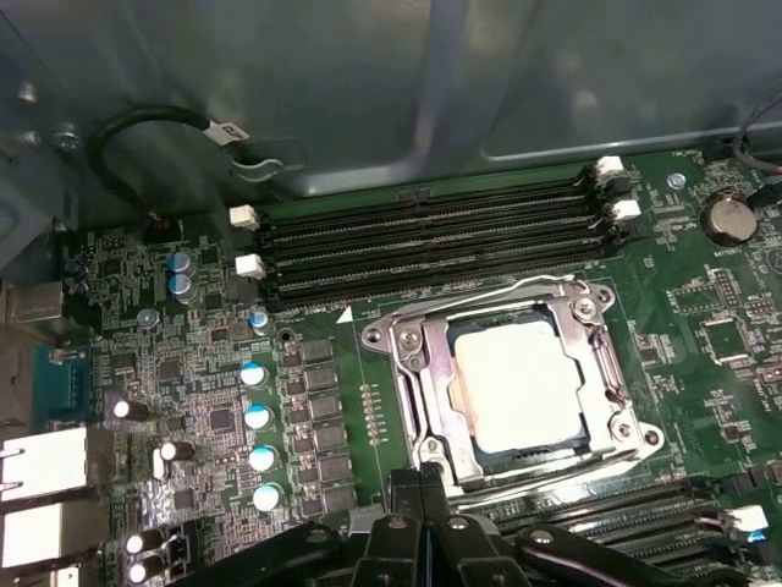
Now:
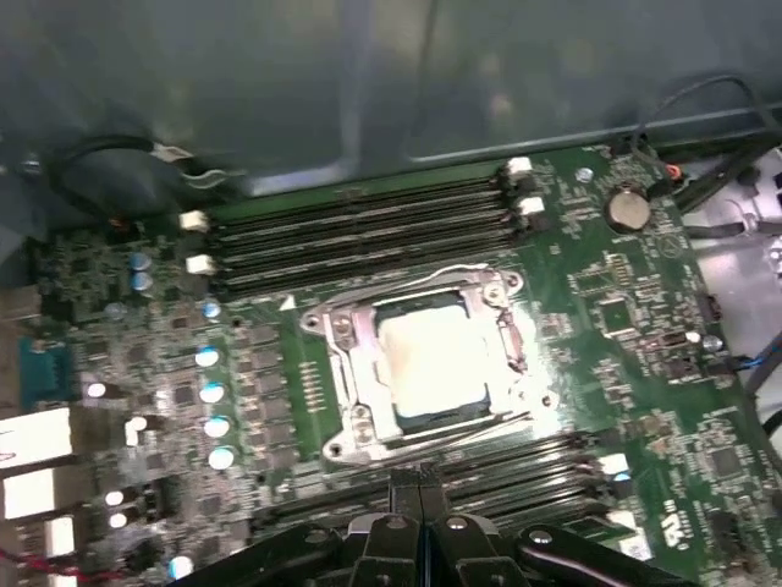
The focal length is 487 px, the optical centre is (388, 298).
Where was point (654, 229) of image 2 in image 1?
[760, 242]
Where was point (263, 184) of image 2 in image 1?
[320, 181]
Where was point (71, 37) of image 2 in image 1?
out of view
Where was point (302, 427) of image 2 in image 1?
[361, 462]
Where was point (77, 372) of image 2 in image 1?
[99, 388]
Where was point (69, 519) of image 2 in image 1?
[75, 569]
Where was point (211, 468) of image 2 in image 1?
[253, 510]
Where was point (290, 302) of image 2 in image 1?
[348, 314]
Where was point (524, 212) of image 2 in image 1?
[619, 216]
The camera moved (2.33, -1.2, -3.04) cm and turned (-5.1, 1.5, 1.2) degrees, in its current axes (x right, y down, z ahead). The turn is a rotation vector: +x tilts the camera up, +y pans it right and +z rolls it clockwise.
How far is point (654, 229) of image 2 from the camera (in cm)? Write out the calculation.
Same point in image 1: (760, 242)
Lens distortion: small
With the camera's turn undone = (760, 242) rotated by (5.1, -1.5, -1.2) degrees = (744, 191)
Parallax in x = 744 − 654 = 90 px
Pixels from centre = 744 − 388 = 356 px
Depth = (focal length × move right − pixels from centre × move ahead) / parallax = (487 × 2.33 − 356 × (-3.04)) / 90 = (1134.71 − (-1082.24)) / 90 = 2216.95 / 90 = 24.6 cm
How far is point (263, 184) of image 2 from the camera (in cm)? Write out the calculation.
Same point in image 1: (320, 181)
Lens distortion: small
With the camera's turn undone = (320, 181) rotated by (5.1, -1.5, -1.2) degrees = (302, 135)
Parallax in y = 135 − 184 = -49 px
Pixels from centre = 135 − 298 = -163 px
Depth = (focal length × move down − pixels from centre × move ahead) / parallax = (487 × (-1.2) − (-163) × (-3.04)) / (-49) = (-584.4 − 495.52) / (-49) = -1079.92 / (-49) = 22.0 cm
